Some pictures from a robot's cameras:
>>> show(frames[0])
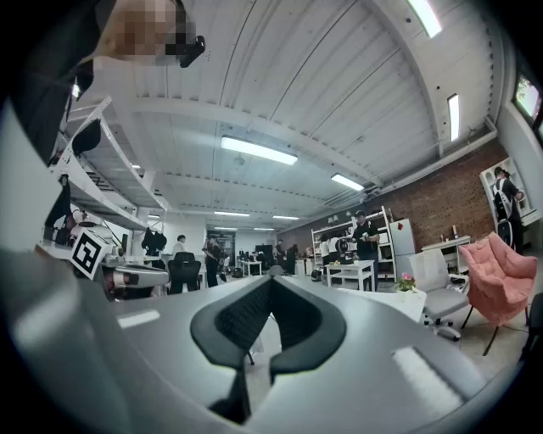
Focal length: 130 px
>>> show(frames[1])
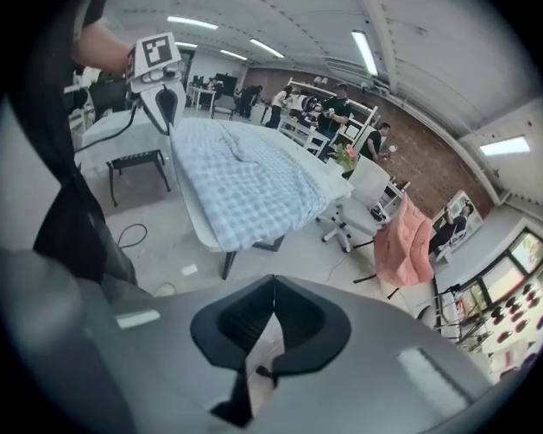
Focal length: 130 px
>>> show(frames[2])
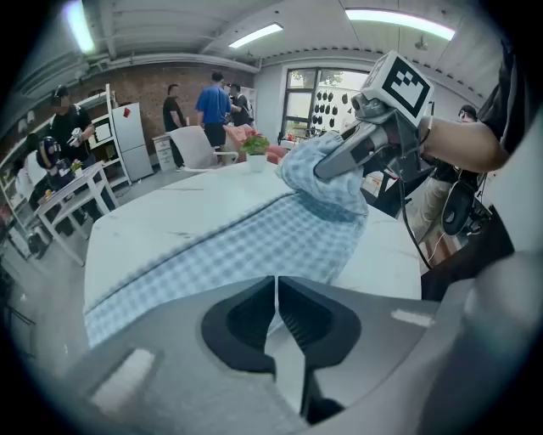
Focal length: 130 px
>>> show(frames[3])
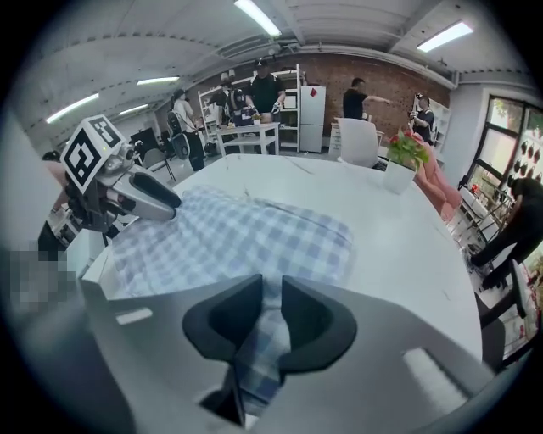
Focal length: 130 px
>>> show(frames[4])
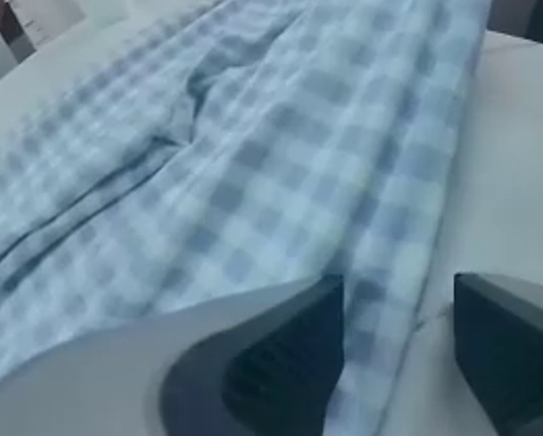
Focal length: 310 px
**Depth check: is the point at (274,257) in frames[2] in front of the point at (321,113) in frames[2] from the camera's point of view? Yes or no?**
Yes

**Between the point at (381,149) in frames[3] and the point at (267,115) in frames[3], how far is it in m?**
About 2.86 metres

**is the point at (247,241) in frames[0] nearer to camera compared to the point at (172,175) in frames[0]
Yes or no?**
No

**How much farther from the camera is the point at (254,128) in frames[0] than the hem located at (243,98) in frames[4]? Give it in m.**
1.37 metres

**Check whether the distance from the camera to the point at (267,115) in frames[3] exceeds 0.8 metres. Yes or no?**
Yes

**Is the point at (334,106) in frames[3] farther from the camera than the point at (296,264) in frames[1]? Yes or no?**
Yes

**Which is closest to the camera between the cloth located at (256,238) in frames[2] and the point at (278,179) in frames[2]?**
The cloth located at (256,238) in frames[2]

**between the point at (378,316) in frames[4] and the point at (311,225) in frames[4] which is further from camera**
The point at (311,225) in frames[4]

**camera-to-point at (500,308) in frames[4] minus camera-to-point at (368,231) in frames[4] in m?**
About -0.06 metres

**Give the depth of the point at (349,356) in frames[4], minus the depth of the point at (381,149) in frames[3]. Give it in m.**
-2.29 metres

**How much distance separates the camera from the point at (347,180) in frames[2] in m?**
About 0.16 metres

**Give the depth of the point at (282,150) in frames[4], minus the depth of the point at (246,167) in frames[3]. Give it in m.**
-0.22 metres

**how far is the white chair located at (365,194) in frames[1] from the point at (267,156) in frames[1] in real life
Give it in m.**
About 1.30 metres

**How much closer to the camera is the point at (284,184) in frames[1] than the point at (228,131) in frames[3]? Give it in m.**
1.17 metres

